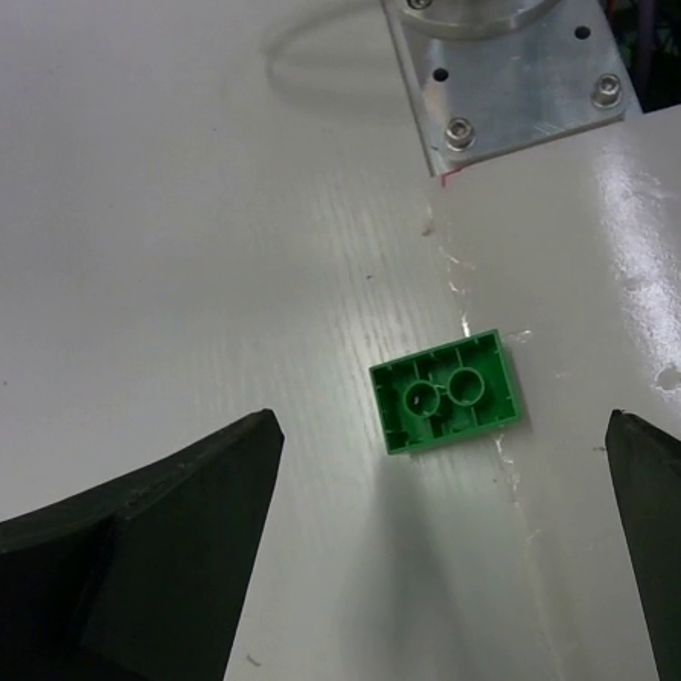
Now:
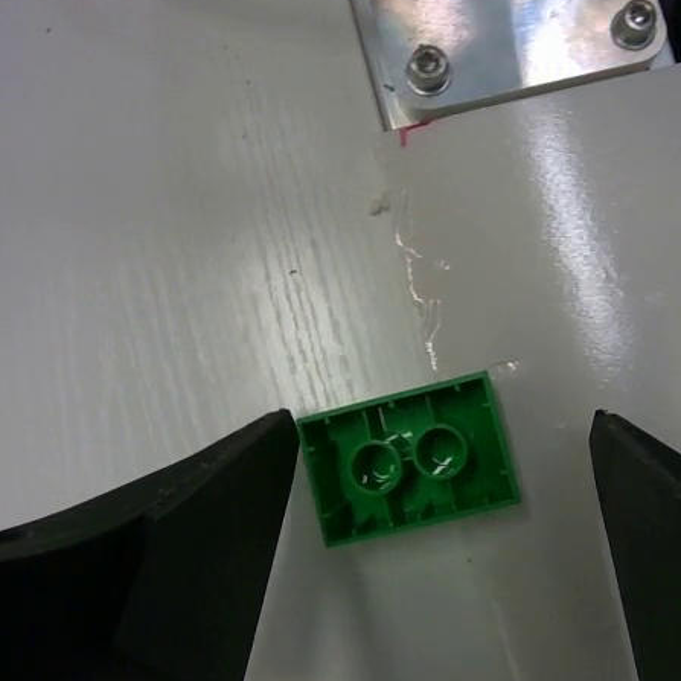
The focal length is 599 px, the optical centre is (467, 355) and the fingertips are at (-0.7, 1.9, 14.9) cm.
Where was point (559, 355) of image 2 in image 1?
[559, 326]
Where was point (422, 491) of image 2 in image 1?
[455, 415]
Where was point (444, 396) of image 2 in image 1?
[470, 351]
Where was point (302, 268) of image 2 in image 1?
[375, 274]
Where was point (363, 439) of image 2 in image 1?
[414, 380]
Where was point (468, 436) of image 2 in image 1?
[485, 375]
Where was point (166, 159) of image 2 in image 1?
[284, 206]
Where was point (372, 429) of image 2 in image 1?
[420, 374]
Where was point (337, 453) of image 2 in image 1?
[397, 392]
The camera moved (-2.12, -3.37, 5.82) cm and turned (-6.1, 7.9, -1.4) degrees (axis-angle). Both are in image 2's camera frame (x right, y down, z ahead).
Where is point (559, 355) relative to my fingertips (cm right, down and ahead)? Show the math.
Same point in image 1: (559, 326)
Lens distortion: small
Corrected for the turn = (559, 326) rotated by (6.1, -7.9, 1.4) degrees = (478, 263)
Disparity in y = 263 - 355 = -92 px
Pixels from centre = 263 - 355 = -92 px
Depth = (focal length * move down - pixels from centre * move ahead) / disparity = (599 * (-3.37) - (-92) * 5.82) / (-92) = (-2018.63 - (-535.44)) / (-92) = -1483.19 / (-92) = 16.1 cm
Right of the camera = (x - centre x) * depth / focal length = (559 - 467) * 16.1 / 599 = 2.5 cm
Down from the camera = (y - centre y) * depth / focal length = (355 - 355) * 16.1 / 599 = 0.0 cm
From the fingertips = (right, down, depth) - fingertips = (2.5, 0.0, 16.1) - (-0.7, 1.9, 14.9) = (3.2, -1.9, 1.2) cm
Between the fingers? no
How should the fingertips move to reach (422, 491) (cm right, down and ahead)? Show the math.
Same point in image 1: (455, 415)
Lens distortion: small
Corrected for the turn = (455, 415) rotated by (6.1, -7.9, 1.4) degrees = (371, 350)
Disparity in y = 350 - 491 = -141 px
Pixels from centre = 350 - 355 = -5 px
Depth = (focal length * move down - pixels from centre * move ahead) / disparity = (599 * (-3.37) - (-5) * 5.82) / (-141) = (-2018.63 - (-29.1)) / (-141) = -1989.53 / (-141) = 14.1 cm
Right of the camera = (x - centre x) * depth / focal length = (422 - 467) * 14.1 / 599 = -1.1 cm
Down from the camera = (y - centre y) * depth / focal length = (491 - 355) * 14.1 / 599 = 3.2 cm
From the fingertips = (right, down, depth) - fingertips = (-1.1, 3.2, 14.1) - (-0.7, 1.9, 14.9) = (-0.4, 1.3, -0.8) cm
Between the fingers? yes
